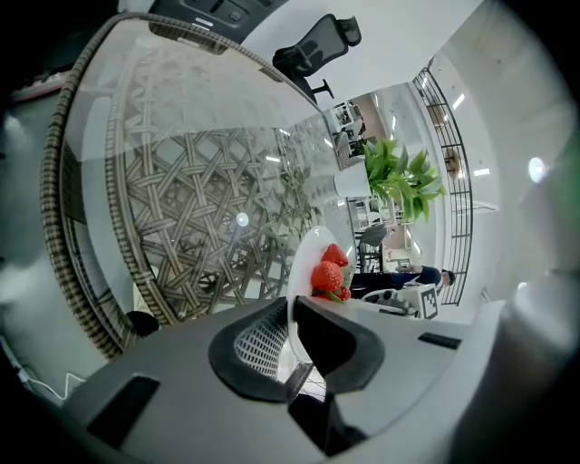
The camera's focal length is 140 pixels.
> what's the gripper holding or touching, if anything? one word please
plate
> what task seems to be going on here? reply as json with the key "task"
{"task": "moving a white plate of strawberries at a glass-topped table"}
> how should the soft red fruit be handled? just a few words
gently, without squeezing hard
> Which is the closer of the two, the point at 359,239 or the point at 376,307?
The point at 376,307.
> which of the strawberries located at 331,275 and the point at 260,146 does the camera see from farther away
The point at 260,146.
